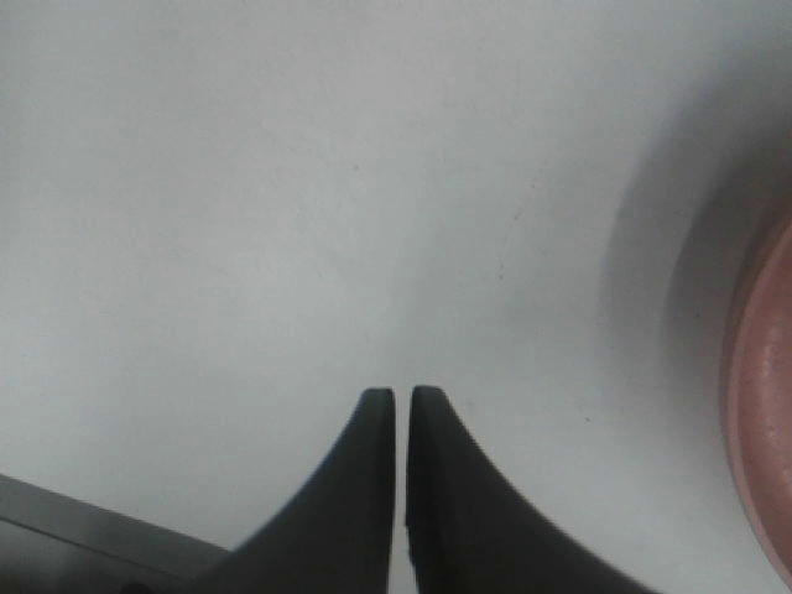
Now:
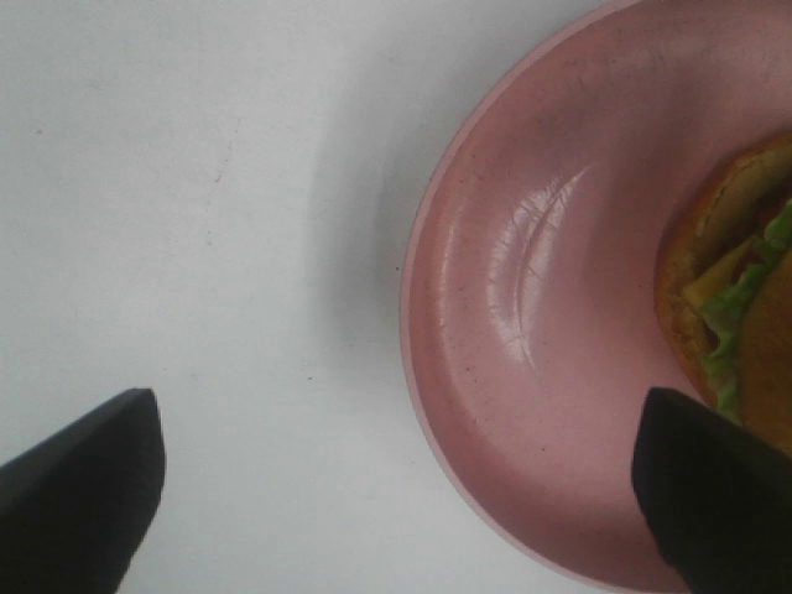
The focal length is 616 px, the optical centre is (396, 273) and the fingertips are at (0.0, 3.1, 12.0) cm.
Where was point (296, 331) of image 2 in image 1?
[578, 369]
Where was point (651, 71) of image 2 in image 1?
out of view
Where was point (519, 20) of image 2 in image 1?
out of view
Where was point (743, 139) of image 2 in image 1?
out of view
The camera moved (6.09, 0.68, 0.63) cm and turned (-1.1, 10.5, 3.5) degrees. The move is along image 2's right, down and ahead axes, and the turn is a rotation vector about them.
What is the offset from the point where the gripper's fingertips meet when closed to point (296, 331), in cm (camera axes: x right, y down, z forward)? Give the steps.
In image 1: (578, 369)
Lens distortion: small
Corrected for the turn = (578, 369) rotated by (1.1, -10.5, -3.5) degrees = (465, 346)
Shift in x = 465 - 296 = 169 px
Pixels from centre = 465 - 396 = 69 px
Depth = (focal length * move right - pixels from centre * move ahead) / shift = (616 * 6.09 - 69 * 0.63) / 169 = (3751.44 - 43.47) / 169 = 3707.97 / 169 = 21.9 cm
Right of the camera = (x - centre x) * depth / focal length = (296 - 396) * 21.9 / 616 = -3.6 cm
Down from the camera = (y - centre y) * depth / focal length = (331 - 273) * 21.9 / 616 = 2.1 cm
From the fingertips = (right, down, depth) - fingertips = (-3.6, 2.1, 21.9) - (0.0, 3.1, 12.0) = (-3.6, -1.0, 9.9) cm
Would the fingertips close on that exact spot? no
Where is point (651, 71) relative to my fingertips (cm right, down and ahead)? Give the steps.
In image 1: out of view, so can't triangulate
Depth ≈ 19.7 cm
Right of the camera = (x - centre x) * depth / focal length = (651 - 396) * 19.7 / 616 = 8.2 cm
Down from the camera = (y - centre y) * depth / focal length = (71 - 273) * 19.7 / 616 = -6.5 cm
From the fingertips = (right, down, depth) - fingertips = (8.2, -6.5, 19.7) - (0.0, 3.1, 12.0) = (8.2, -9.6, 7.7) cm
Would the fingertips close on that exact spot? no
